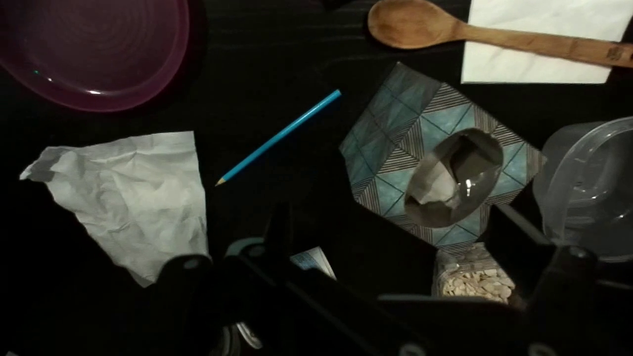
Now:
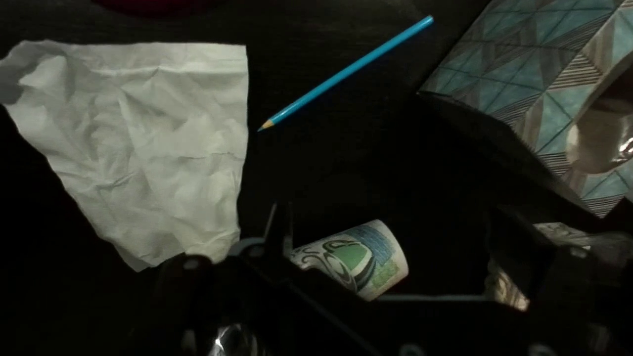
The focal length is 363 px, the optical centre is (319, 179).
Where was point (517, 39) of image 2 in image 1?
[381, 121]
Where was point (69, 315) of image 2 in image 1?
[104, 316]
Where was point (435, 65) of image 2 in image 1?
[352, 125]
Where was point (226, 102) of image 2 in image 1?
[187, 170]
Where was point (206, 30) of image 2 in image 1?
[167, 120]
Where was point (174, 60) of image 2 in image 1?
[145, 146]
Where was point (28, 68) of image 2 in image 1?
[54, 160]
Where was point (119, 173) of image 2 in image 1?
[122, 221]
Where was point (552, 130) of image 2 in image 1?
[390, 201]
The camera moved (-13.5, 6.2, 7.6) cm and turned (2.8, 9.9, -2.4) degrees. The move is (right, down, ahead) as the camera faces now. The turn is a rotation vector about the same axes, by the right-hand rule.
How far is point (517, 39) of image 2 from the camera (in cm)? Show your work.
Match in image 1: (381, 121)
Lens distortion: small
Corrected for the turn = (381, 121) rotated by (-2.8, -9.9, 2.4) degrees = (319, 141)
Parallax in x = 319 - 517 = -198 px
Pixels from centre = 319 - 319 = 0 px
Depth = (focal length × move right - pixels from centre × move ahead) / parallax = (363 × (-13.5) - 0 × 7.6) / (-198) = (-4900.5 - 0) / (-198) = -4900.5 / (-198) = 24.8 cm
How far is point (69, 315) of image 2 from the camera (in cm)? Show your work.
Match in image 1: (104, 316)
Lens distortion: small
Corrected for the turn = (104, 316) rotated by (-2.8, -9.9, 2.4) degrees = (-5, 345)
Parallax in x = -5 - 69 = -74 px
Pixels from centre = -5 - 319 = -324 px
Depth = (focal length × move right - pixels from centre × move ahead) / parallax = (363 × (-13.5) - (-324) × 7.6) / (-74) = (-4900.5 - (-2462.4)) / (-74) = -2438.1 / (-74) = 32.9 cm
